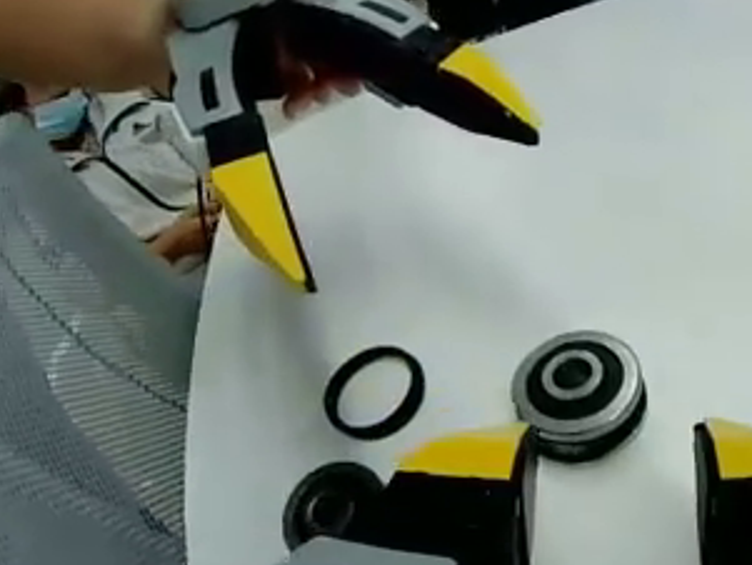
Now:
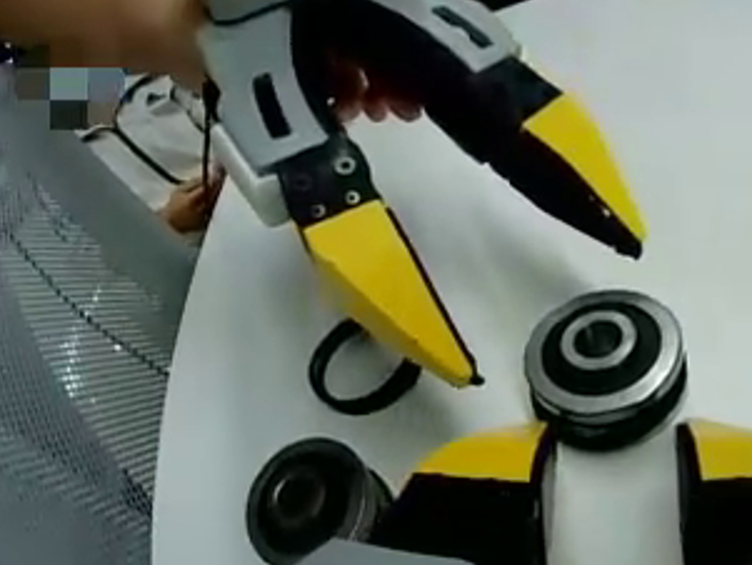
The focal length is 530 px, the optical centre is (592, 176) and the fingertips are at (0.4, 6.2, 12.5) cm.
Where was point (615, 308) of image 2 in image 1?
[586, 348]
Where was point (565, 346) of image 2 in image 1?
[546, 379]
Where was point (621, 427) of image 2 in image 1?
[592, 445]
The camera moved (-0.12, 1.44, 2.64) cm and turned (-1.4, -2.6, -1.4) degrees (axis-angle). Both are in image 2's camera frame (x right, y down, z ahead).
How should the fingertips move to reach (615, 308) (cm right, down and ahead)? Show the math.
In image 1: (586, 348)
Lens distortion: too large to triangulate
Depth by eye ≈ 14.0 cm
Right of the camera = (x - centre x) * depth / focal length = (615 - 592) * 14.0 / 530 = 0.6 cm
Down from the camera = (y - centre y) * depth / focal length = (308 - 176) * 14.0 / 530 = 3.5 cm
Offset = (right, down, depth) - fingertips = (0.6, 3.5, 14.0) - (0.4, 6.2, 12.5) = (0.2, -2.7, 1.5) cm
Would the fingertips close on that exact spot? no
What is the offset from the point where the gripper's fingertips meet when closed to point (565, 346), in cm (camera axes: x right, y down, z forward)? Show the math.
In image 1: (546, 379)
Lens distortion: too large to triangulate
Depth by eye ≈ 13.2 cm
Right of the camera ≈ -0.7 cm
Down from the camera ≈ 4.4 cm
Offset = (right, down, depth) - fingertips = (-0.7, 4.4, 13.2) - (0.4, 6.2, 12.5) = (-1.1, -1.8, 0.7) cm
Would the fingertips close on that exact spot? maybe
